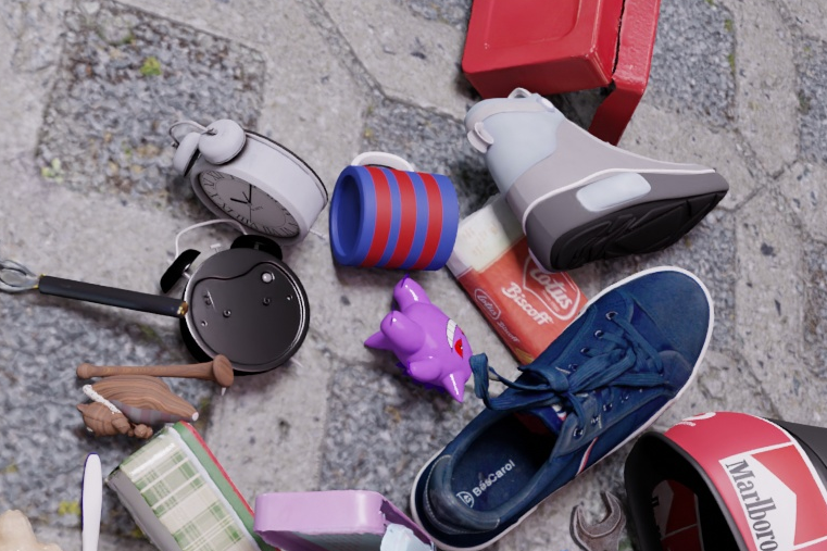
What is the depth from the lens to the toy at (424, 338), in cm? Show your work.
Edge pixels: (384, 317), (470, 377)
True size parallel to the image plane: about 8.0 cm
Apparent size = sqrt((470 - 384)^2 + (377 - 317)^2) = 105 px
Focal length: about 1000 px
Distance from the camera = focal length * true size / apparent size = 1000 * 8.0 / 105 = 76.2 cm
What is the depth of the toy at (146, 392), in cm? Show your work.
Edge pixels: (78, 379), (234, 370)
True size parallel to the image plane: about 10.2 cm
Apparent size = sqrt((234 - 78)^2 + (379 - 370)^2) = 156 px
Distance from the camera = focal length * true size / apparent size = 1000 * 10.2 / 156 = 65.4 cm
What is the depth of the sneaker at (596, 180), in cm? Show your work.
Edge pixels: (465, 113), (705, 217)
True size parallel to the image plane: about 22.1 cm
Apparent size = sqrt((705 - 465)^2 + (217 - 113)^2) = 262 px
Distance from the camera = focal length * true size / apparent size = 1000 * 22.1 / 262 = 84.4 cm
